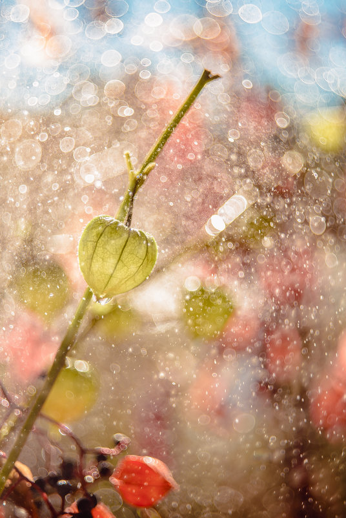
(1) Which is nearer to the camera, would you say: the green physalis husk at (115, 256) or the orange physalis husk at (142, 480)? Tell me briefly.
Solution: Going with the green physalis husk.
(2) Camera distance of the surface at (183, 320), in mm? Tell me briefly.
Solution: Approximately 417 millimeters.
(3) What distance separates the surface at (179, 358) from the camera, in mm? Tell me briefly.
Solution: I'd say 416 millimeters.
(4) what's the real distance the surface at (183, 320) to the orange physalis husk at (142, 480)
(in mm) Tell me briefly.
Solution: Approximately 143 millimeters.
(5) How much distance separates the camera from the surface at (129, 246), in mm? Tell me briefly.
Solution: It's about 251 millimeters away.
